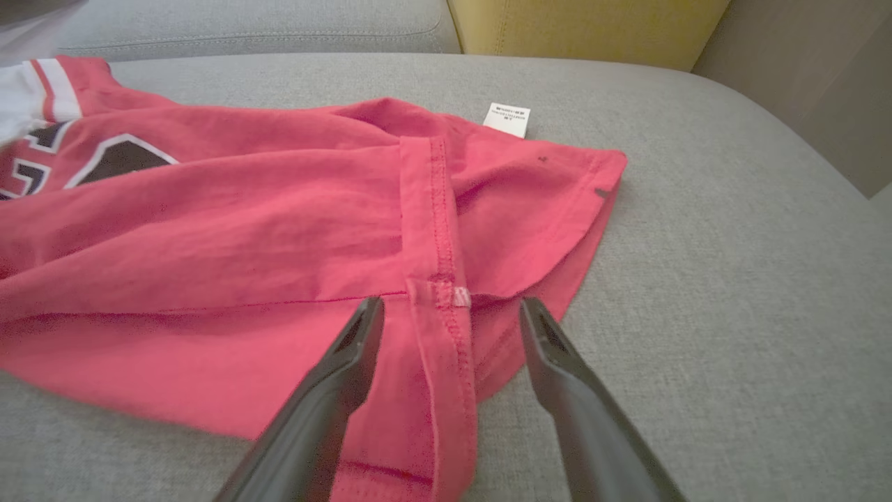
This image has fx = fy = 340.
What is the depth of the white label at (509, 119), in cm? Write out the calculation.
Real size ~ 2.6 cm
Opposite edges: (486, 115), (527, 123)
Apparent size = sqrt((527 - 486)**2 + (123 - 115)**2) = 42 px
Distance = focal length * real size / apparent size = 340 * 2.6 / 42 = 21.0 cm
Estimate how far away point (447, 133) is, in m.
0.183
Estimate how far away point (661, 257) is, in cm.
16.9
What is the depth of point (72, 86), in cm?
18.1
